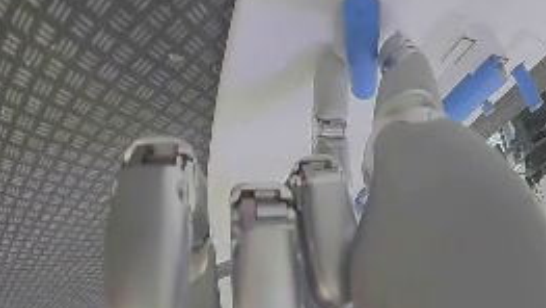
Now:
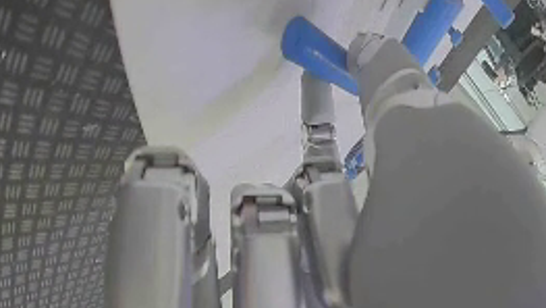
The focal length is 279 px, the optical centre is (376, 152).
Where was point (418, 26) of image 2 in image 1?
[464, 86]
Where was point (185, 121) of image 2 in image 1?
[253, 95]
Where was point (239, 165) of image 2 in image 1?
[276, 159]
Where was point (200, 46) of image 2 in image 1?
[294, 31]
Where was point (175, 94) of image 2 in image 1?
[256, 65]
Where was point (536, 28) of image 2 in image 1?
out of view
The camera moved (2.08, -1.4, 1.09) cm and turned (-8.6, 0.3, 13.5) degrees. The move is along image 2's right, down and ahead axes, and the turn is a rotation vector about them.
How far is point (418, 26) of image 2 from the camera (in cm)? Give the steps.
In image 1: (464, 86)
Lens distortion: too large to triangulate
Depth by eye ≈ 16.9 cm
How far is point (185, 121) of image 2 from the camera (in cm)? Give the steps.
In image 1: (253, 95)
Lens distortion: too large to triangulate
Depth by eye ≈ 10.6 cm
